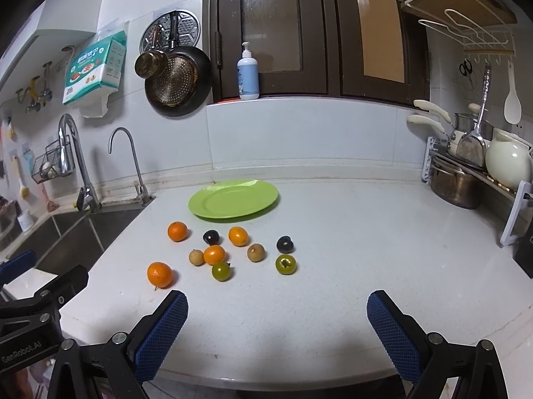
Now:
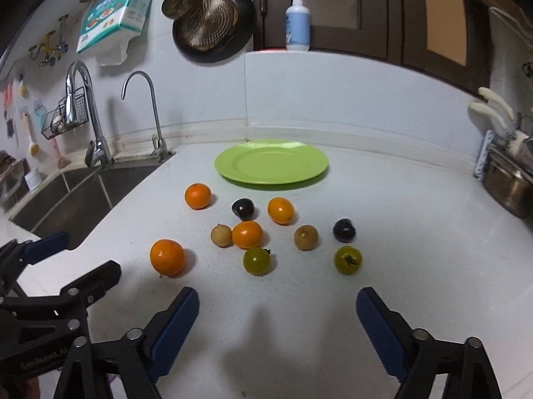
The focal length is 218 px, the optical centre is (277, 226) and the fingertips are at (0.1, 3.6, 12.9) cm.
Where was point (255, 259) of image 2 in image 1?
[220, 269]
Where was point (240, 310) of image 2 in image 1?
[211, 306]
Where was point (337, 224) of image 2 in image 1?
[279, 241]
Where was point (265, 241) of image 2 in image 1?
[227, 258]
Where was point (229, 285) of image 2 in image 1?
[203, 290]
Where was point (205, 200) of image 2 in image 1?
[183, 234]
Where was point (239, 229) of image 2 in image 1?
[208, 251]
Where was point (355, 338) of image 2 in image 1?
[291, 316]
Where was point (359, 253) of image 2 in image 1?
[293, 258]
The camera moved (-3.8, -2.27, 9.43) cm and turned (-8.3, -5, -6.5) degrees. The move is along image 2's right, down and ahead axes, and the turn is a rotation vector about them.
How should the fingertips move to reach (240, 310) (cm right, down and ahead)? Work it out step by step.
In image 1: (211, 306)
Lens distortion: small
Corrected for the turn = (211, 306) rotated by (8.3, 5, 6.5) degrees = (227, 264)
Shift in y = 264 − 310 = -46 px
Pixels from centre = 264 − 226 = 38 px
Depth = (focal length × move down − pixels from centre × move ahead) ÷ shift = (218 × (-2.27) − 38 × 9.43) ÷ (-46) = (-494.86 − 358.34) ÷ (-46) = -853.2 ÷ (-46) = 18.5 cm
Right of the camera ≈ -3.3 cm
Down from the camera ≈ 7.6 cm
Offset = (right, down, depth) − fingertips = (-3.3, 7.6, 18.5) − (0.1, 3.6, 12.9) = (-3.4, 4.0, 5.6) cm
If I closed now, would that point be between the fingertips? no
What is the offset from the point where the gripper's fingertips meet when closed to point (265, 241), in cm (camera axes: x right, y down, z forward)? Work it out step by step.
In image 1: (227, 258)
Lens distortion: too large to triangulate
Depth ≈ 25.7 cm
Right of the camera = (x − centre x) × depth ÷ focal length = (265 − 277) × 25.7 ÷ 218 = -1.4 cm
Down from the camera = (y − centre y) × depth ÷ focal length = (241 − 226) × 25.7 ÷ 218 = 1.8 cm
Offset = (right, down, depth) − fingertips = (-1.4, 1.8, 25.7) − (0.1, 3.6, 12.9) = (-1.5, -1.8, 12.8) cm
If I closed now, would that point be between the fingertips? no
